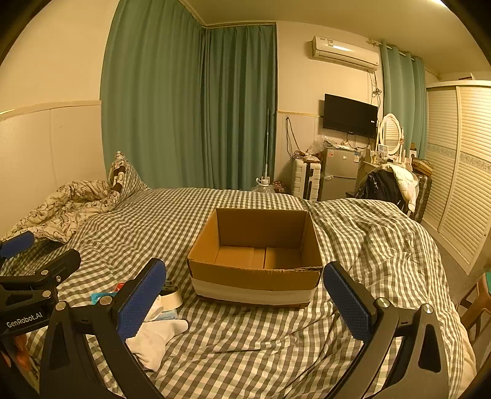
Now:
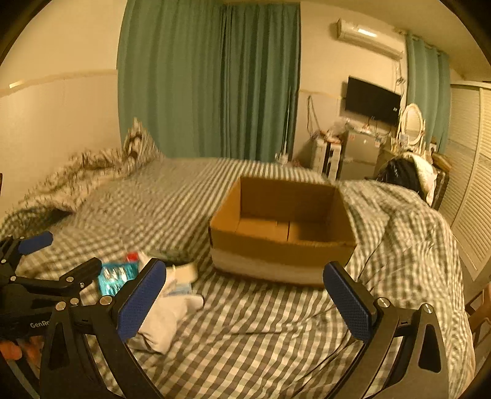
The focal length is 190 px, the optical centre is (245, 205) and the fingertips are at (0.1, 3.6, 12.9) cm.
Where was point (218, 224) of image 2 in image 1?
[196, 257]
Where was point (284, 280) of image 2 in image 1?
[261, 303]
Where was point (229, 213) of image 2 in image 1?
[208, 243]
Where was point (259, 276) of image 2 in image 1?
[237, 301]
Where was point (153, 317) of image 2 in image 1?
[143, 339]
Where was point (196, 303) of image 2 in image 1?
[182, 327]
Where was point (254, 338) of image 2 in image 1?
[235, 356]
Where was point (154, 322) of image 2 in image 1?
[144, 343]
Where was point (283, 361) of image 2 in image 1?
[263, 374]
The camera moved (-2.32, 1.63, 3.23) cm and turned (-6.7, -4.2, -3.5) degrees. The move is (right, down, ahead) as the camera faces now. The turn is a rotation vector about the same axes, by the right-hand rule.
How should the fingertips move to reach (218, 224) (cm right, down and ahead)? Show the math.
In image 1: (196, 257)
Lens distortion: small
Without the rotation = (196, 257) rotated by (6.7, 4.2, 3.5) degrees = (209, 231)
Disparity in x = 209 − 218 = -9 px, too small to triangulate
Depth ≈ 30.3 cm
Right of the camera = (x − centre x) × depth ÷ focal length = (218 − 245) × 30.3 ÷ 190 = -4.3 cm
Down from the camera = (y − centre y) × depth ÷ focal length = (224 − 205) × 30.3 ÷ 190 = 3.0 cm
From the fingertips = (right, down, depth) − fingertips = (-4.3, 3.0, 30.3) − (0.1, 3.6, 12.9) = (-4.4, -0.6, 17.4) cm
If I closed now, would that point be between the fingertips? no
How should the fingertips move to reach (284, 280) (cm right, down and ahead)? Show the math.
In image 1: (261, 303)
Lens distortion: too large to triangulate
Depth ≈ 28.3 cm
Right of the camera ≈ 6.3 cm
Down from the camera ≈ 12.0 cm
From the fingertips = (right, down, depth) − fingertips = (6.3, 12.0, 28.3) − (0.1, 3.6, 12.9) = (6.2, 8.4, 15.4) cm
If I closed now, would that point be between the fingertips? no
